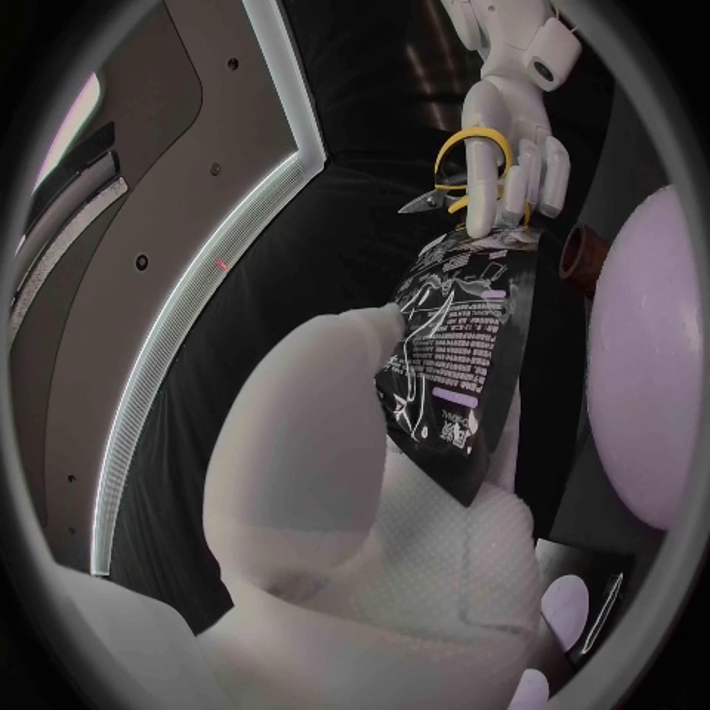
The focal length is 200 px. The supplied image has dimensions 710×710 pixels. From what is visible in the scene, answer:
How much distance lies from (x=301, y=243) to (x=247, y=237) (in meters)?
0.424

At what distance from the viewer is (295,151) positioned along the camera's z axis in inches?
40.32

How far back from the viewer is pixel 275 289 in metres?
0.910

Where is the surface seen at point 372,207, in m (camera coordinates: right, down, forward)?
(0.081, -0.631, 0.952)

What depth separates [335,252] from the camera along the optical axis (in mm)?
900

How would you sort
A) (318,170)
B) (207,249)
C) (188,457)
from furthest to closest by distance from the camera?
1. (318,170)
2. (207,249)
3. (188,457)

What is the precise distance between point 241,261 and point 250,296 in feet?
1.022

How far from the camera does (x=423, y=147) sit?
0.843 m

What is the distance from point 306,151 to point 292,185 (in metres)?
0.218

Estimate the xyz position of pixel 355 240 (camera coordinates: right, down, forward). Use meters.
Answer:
(-0.005, -0.443, 0.896)

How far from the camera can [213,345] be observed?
0.882 metres

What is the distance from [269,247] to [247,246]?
0.207 metres

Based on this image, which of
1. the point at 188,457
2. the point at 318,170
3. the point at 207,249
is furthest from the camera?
the point at 318,170

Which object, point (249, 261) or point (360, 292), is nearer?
point (360, 292)

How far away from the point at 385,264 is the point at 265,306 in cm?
57.4

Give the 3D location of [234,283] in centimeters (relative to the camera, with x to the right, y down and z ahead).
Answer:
(-71.4, -34.0, 101.3)

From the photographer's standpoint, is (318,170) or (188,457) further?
(318,170)

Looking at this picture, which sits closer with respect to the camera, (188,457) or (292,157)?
(188,457)

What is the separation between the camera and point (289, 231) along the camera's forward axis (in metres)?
1.056

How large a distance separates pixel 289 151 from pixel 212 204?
559 mm

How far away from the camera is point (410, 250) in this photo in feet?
2.591

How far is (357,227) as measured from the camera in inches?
36.45

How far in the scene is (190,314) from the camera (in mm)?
952
